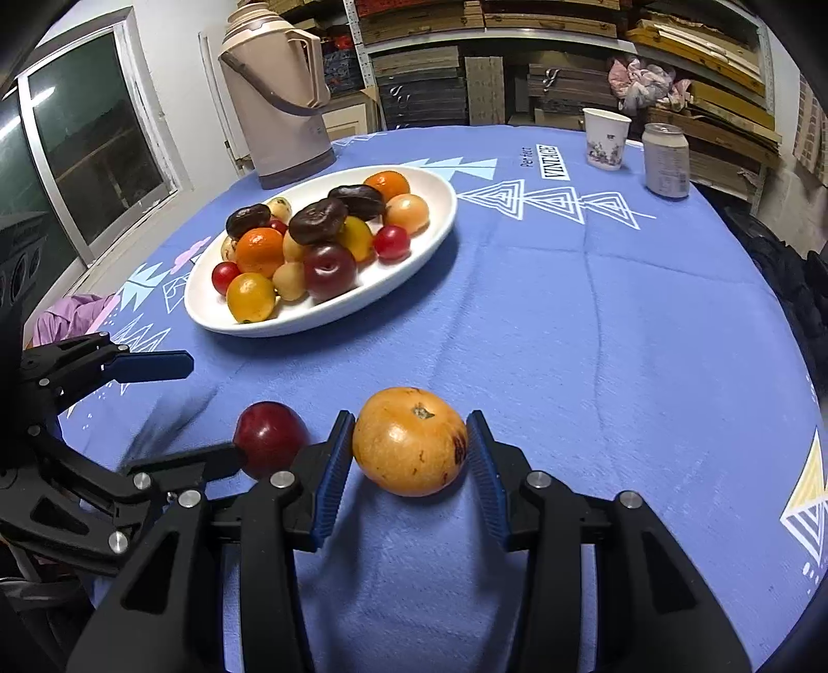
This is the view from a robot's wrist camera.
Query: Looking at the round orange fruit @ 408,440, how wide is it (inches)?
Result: Approximately 1.6 in
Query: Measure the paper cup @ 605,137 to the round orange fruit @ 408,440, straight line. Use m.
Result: Approximately 0.454 m
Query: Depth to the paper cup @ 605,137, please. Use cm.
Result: Approximately 30.4 cm
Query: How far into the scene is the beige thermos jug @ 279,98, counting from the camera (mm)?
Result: Approximately 362 mm
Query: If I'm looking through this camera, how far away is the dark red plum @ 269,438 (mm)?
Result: Approximately 131 mm
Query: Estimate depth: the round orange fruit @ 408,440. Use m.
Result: Approximately 0.102 m
